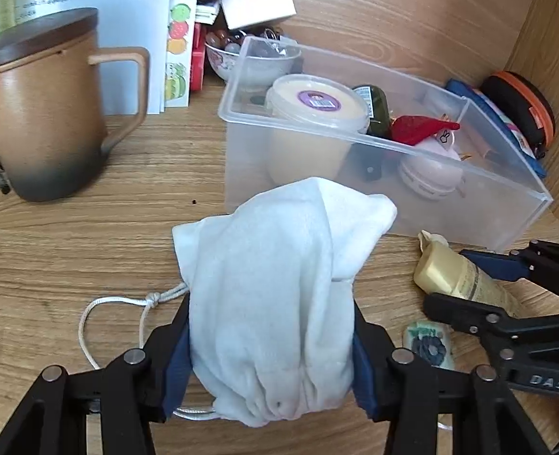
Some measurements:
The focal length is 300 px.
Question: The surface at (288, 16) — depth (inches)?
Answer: 9.8 in.

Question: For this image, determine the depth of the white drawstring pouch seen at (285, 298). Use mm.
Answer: 92 mm.

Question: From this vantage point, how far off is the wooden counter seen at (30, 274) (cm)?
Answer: 12.5 cm.

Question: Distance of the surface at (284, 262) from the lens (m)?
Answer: 0.096 m.

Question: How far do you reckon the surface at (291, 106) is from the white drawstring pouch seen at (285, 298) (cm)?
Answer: 11.3 cm.

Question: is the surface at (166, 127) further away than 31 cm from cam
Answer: No.

